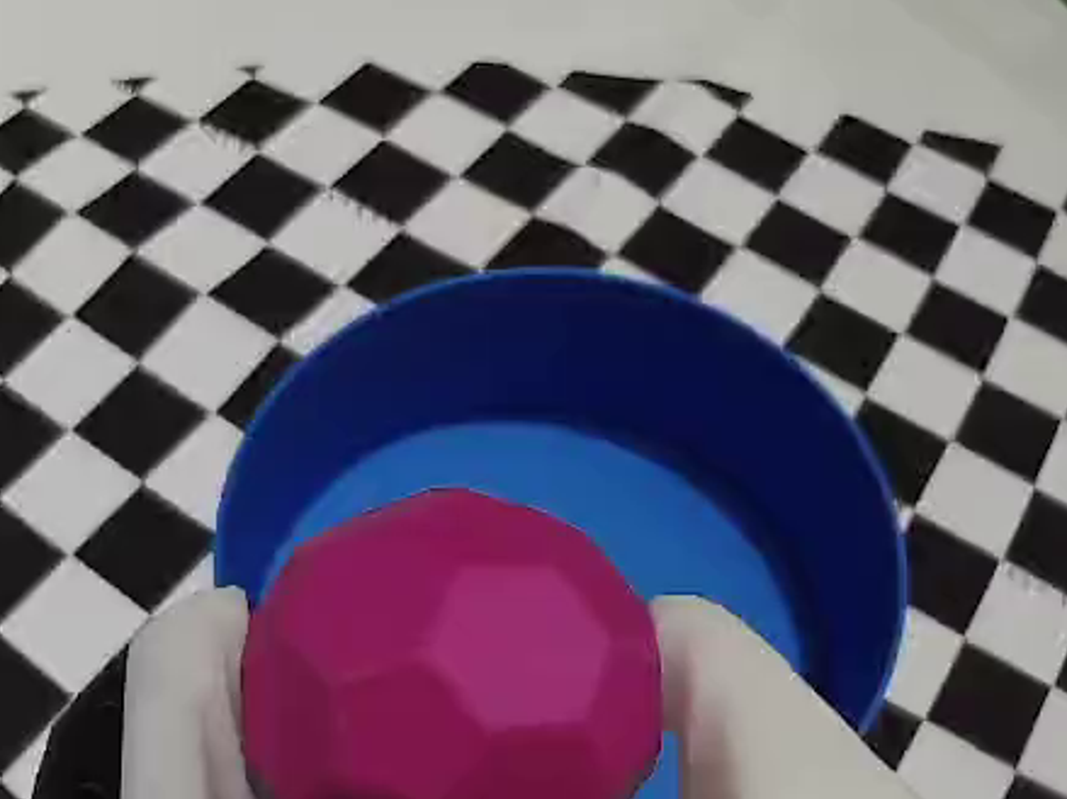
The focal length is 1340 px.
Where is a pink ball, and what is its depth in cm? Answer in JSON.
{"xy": [455, 673], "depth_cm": 10.1}
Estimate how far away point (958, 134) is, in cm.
31.7
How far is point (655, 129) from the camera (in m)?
0.306
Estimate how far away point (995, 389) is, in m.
0.266
